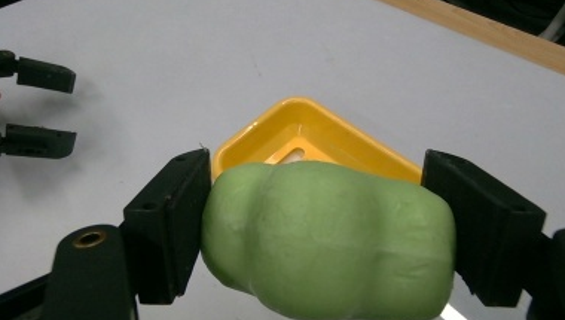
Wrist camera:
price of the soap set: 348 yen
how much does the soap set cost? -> the soap set costs 348 yen.
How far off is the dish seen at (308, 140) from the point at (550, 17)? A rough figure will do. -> 173 cm
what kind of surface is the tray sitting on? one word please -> table
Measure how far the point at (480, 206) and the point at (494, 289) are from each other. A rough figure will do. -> 2 cm
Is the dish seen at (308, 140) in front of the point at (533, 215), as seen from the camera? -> no
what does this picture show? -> a black gripper holding a rounded green object in front of a yellow tray on a pale tabletop.
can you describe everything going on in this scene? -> a pair of black gripper jaws is holding a lumpy, pale green object up close to the camera. behind it there's a shiny yellow-orange tray on a light grey surface. more black gripper fingers poke in from the left, and a wooden edge shows at the top right.
